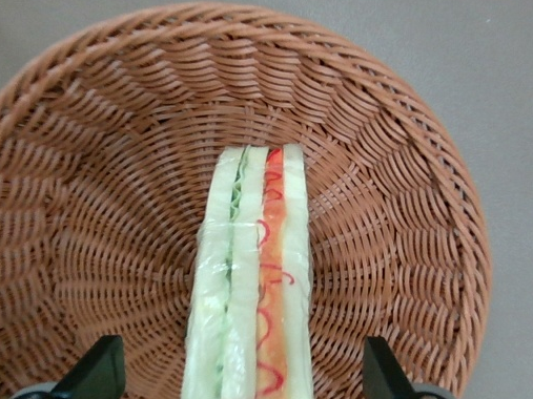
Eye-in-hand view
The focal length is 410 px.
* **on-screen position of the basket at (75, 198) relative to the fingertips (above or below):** above
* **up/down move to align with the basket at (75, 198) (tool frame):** 4.5 centimetres up
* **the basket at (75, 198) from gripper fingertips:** 15.7 centimetres
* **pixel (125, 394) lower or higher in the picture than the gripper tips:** lower
